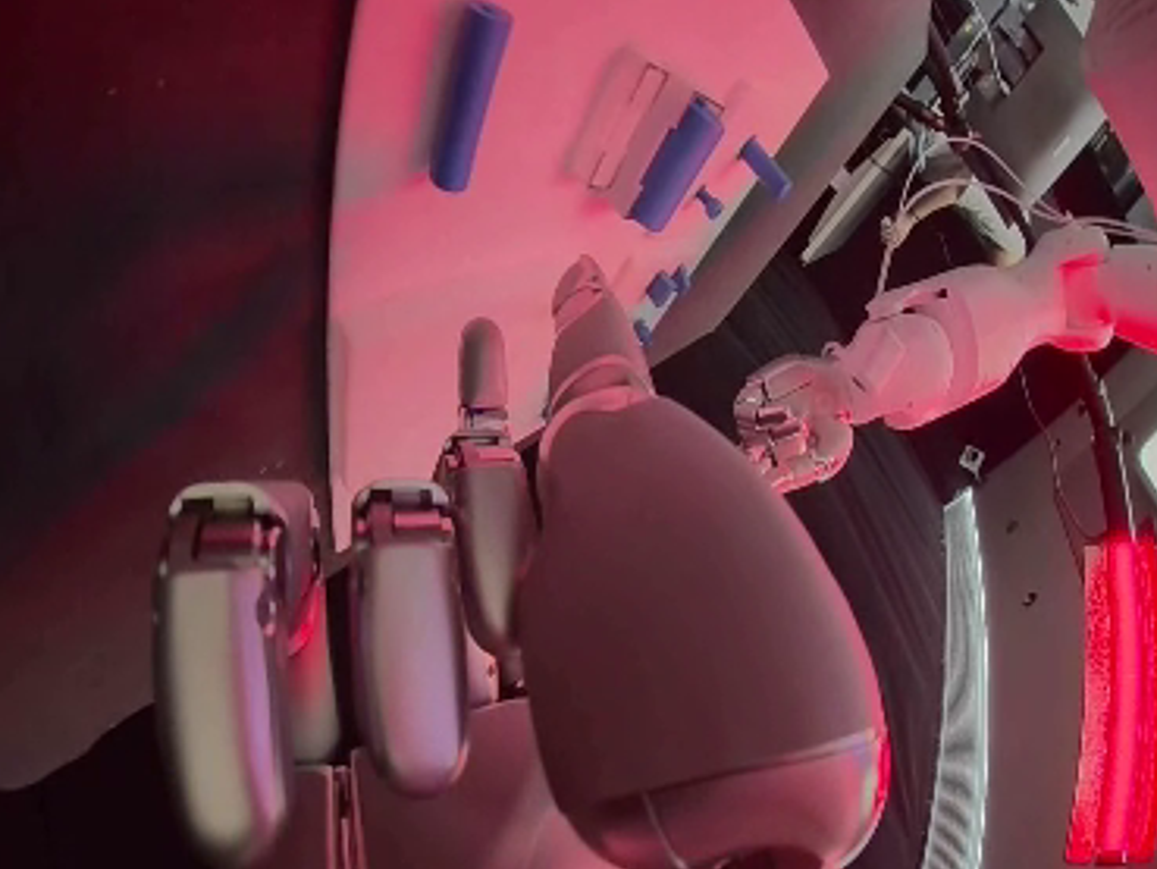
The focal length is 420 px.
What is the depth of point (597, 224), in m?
0.238
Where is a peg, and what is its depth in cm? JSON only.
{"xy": [468, 95], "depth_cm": 10.5}
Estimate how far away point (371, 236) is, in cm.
13.7
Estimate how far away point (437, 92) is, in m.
0.112
